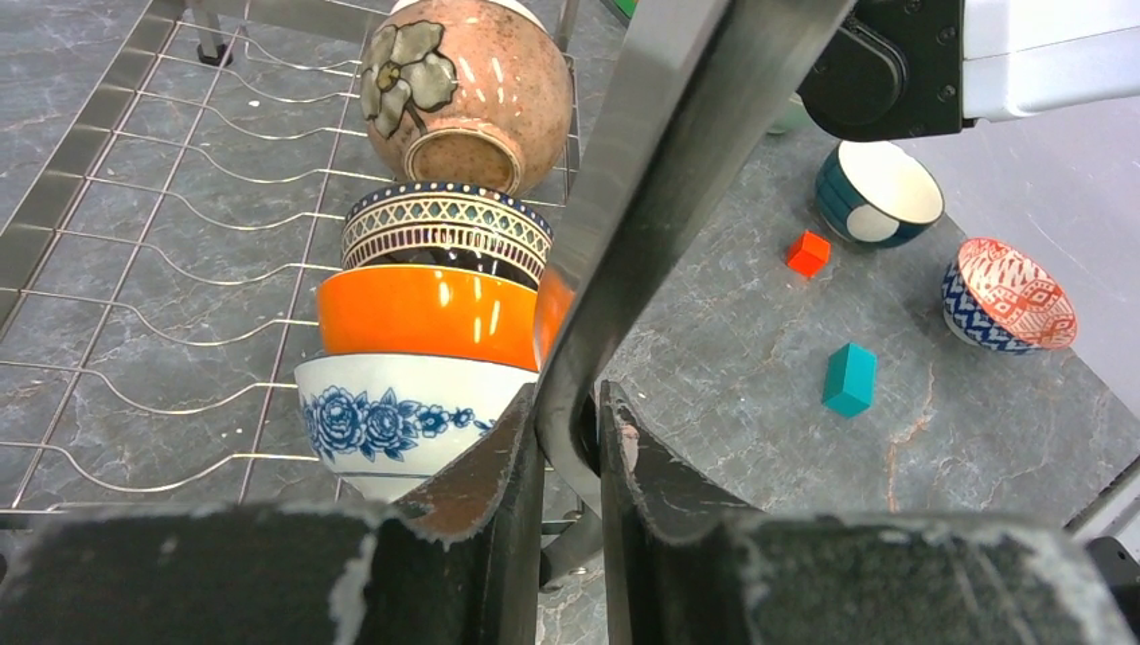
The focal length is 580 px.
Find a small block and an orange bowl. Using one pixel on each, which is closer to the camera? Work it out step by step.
Small block: pixel (852, 363), depth ≈ 44.1 cm
Orange bowl: pixel (393, 308), depth ≈ 23.2 cm
Depths: 23.2 < 44.1
Closer: orange bowl
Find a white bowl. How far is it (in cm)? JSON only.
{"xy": [397, 409], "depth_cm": 21.6}
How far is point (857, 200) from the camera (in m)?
0.502
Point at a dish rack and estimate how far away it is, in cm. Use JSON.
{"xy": [179, 110], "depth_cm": 41.9}
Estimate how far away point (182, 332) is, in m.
0.335
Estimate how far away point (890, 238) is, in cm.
51.4
